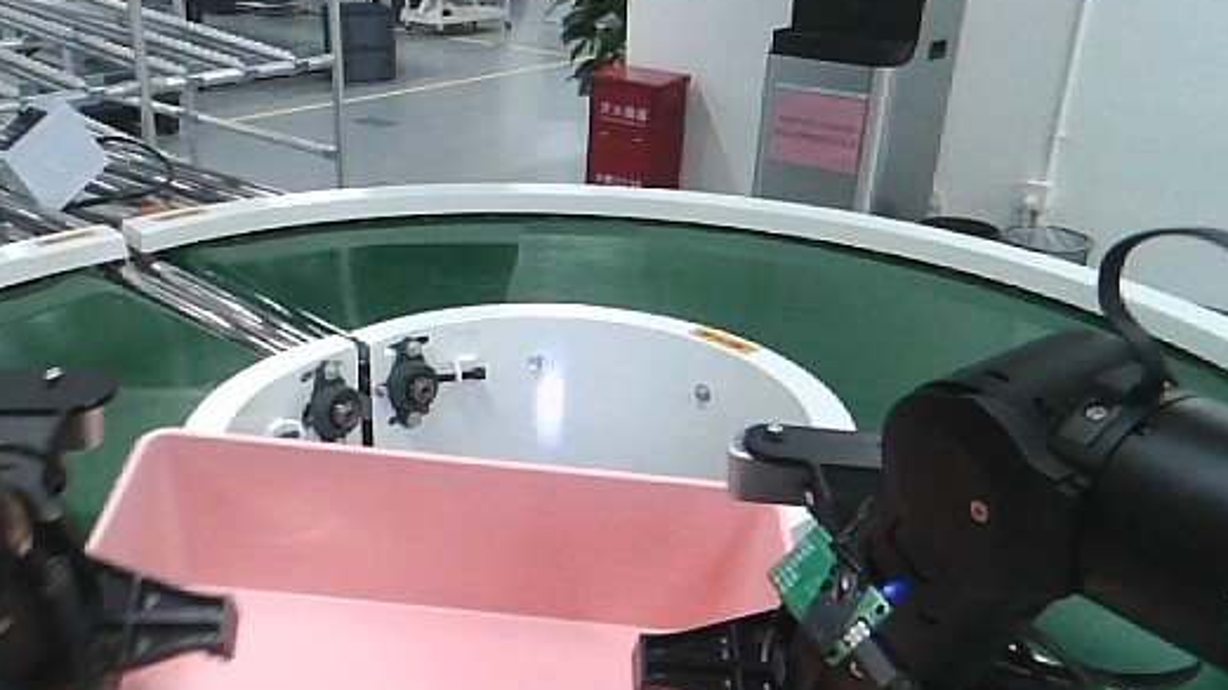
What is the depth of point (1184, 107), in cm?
305.3
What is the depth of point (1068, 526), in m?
0.28
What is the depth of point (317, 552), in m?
0.63
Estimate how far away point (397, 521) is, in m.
0.62
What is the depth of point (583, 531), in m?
0.61
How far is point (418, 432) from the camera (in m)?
1.35
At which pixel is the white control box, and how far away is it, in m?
(38, 144), 1.992 m
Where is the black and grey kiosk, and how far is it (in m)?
(849, 109), 3.313 m
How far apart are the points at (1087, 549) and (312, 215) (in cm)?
158.1
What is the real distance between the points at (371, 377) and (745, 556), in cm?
74.7
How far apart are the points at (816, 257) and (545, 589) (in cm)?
123.6
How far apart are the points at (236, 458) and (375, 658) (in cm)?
12.8
